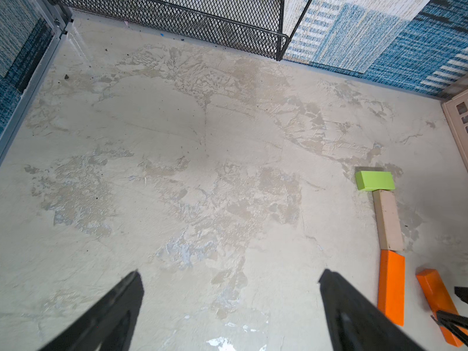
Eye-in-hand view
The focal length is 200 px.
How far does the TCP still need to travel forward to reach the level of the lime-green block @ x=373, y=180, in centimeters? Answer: about 22.6 cm
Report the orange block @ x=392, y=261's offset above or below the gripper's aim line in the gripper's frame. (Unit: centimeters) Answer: down by 16.0 cm
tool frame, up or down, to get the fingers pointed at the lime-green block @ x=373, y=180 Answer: down
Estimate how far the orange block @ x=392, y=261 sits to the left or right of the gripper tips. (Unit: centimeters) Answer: right by 23.1 cm
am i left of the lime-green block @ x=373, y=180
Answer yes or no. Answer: yes
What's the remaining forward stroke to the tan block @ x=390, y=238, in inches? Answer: about 6.6 in
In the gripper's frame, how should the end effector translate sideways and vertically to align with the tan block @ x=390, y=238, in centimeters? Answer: right by 23.7 cm, then down by 13.9 cm
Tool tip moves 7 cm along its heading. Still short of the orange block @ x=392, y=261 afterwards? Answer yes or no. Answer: yes
